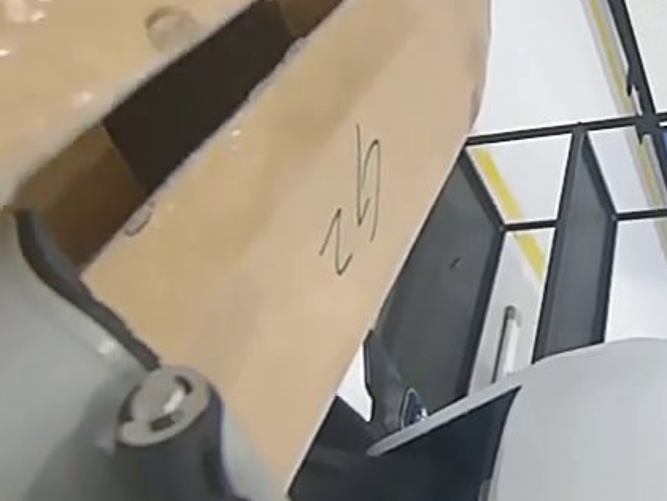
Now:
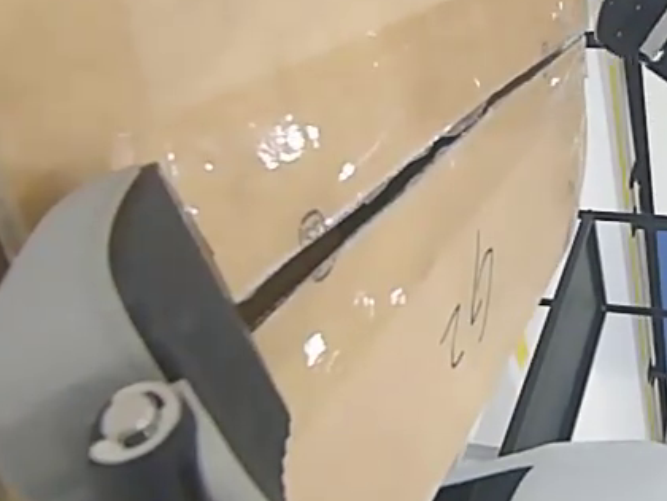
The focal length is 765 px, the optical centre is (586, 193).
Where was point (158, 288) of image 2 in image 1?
moved
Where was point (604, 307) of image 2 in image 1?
[615, 216]
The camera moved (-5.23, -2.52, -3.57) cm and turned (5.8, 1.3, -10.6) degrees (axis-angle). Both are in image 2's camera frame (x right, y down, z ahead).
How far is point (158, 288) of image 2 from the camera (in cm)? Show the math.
In image 1: it moved, so can't triangulate
Depth by eye ≈ 8.7 cm
